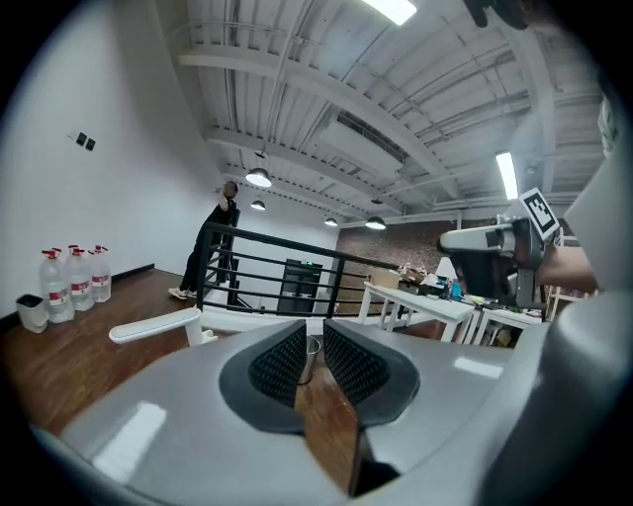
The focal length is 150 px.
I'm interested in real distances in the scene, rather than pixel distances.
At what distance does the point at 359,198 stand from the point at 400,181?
7.192ft

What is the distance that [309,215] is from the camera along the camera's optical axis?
271.02 inches

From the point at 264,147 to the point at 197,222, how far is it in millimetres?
2667

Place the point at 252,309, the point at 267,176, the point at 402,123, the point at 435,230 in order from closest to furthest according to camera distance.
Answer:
the point at 252,309, the point at 402,123, the point at 267,176, the point at 435,230

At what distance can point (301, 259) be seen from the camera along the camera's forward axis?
6.920m

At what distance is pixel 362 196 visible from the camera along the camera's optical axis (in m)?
4.676

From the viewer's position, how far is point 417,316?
2456 millimetres

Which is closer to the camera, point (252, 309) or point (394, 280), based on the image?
point (394, 280)

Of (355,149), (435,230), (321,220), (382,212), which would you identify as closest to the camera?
(355,149)

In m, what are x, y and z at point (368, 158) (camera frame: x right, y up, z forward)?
(0.887, 1.553, 2.290)

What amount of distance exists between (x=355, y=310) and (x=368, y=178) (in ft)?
15.465

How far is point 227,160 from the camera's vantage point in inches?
148.15

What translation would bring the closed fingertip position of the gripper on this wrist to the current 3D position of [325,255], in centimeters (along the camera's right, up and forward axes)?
(8.8, -2.9, 153.6)

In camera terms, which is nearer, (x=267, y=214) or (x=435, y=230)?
(x=435, y=230)

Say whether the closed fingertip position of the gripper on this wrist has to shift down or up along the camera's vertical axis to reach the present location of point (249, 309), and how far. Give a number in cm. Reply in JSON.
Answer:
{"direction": "down", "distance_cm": 57.9}

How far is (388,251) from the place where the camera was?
4.813m

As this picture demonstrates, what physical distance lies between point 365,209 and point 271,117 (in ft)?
15.483

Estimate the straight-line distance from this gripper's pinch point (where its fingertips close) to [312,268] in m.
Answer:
1.509

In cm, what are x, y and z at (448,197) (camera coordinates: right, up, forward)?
(331.5, 128.8, 294.4)

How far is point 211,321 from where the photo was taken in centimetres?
118.6

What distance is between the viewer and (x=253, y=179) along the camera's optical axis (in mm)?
2628

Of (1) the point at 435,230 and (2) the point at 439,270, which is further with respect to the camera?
(1) the point at 435,230

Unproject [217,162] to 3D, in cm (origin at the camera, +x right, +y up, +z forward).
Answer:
(-272.8, 233.6, 329.5)

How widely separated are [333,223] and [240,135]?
453.1cm

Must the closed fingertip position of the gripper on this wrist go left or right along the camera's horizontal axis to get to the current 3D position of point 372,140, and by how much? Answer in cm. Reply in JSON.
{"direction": "right", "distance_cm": 83.2}

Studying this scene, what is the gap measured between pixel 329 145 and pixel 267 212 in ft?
15.021

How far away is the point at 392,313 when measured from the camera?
1530 millimetres
